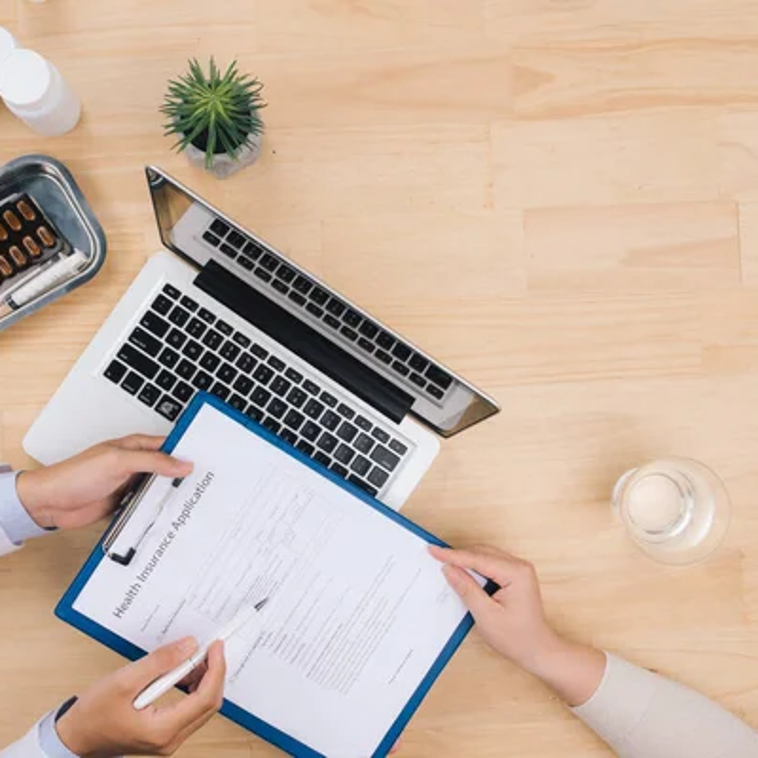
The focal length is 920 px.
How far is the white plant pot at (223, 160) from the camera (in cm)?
90.7
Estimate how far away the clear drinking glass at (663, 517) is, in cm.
93.6
